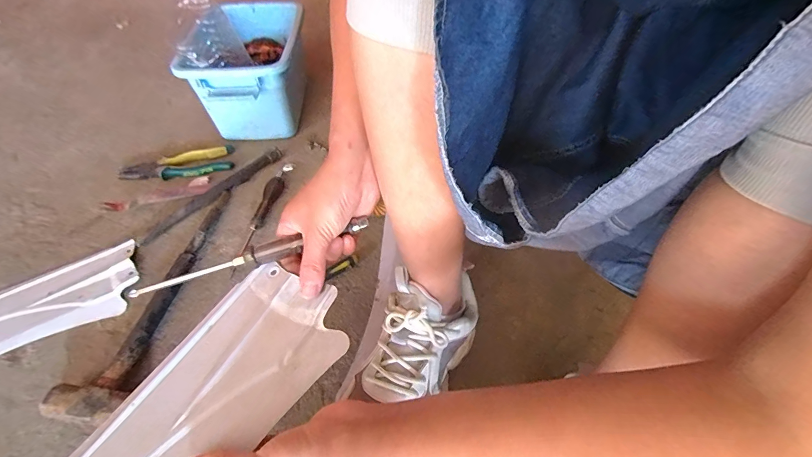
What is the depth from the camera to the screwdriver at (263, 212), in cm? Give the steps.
Edge pixels: (287, 162), (242, 253)
True size parallel to the image plane: about 16.7 cm
Size in pixels = sqrt((287 - 242)^2 + (253 - 162)^2) = 102 px
Focal length: about 370 px
Distance from the camera = focal length * true size / size in pixels = 370 * 16.7 / 102 = 60.6 cm
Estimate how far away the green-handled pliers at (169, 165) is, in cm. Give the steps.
Edge pixels: (119, 171), (232, 152)
True size parallel to the image plane: about 20.5 cm
Size in pixels = sqrt((232 - 119)^2 + (171 - 152)^2) = 115 px
Distance from the camera = focal length * true size / size in pixels = 370 * 20.5 / 115 = 66.0 cm
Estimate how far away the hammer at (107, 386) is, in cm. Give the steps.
Edge pixels: (232, 193), (41, 413)
True size parallel to the image plane: about 40.9 cm
Size in pixels = sqrt((232 - 41)^2 + (413 - 193)^2) = 291 px
Distance from the camera = focal length * true size / size in pixels = 370 * 40.9 / 291 = 52.0 cm
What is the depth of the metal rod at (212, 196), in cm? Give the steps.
Edge pixels: (139, 242), (280, 151)
True size parallel to the image plane: about 28.6 cm
Size in pixels = sqrt((280 - 139)^2 + (242 - 151)^2) = 168 px
Distance from the camera = focal length * true size / size in pixels = 370 * 28.6 / 168 = 63.0 cm
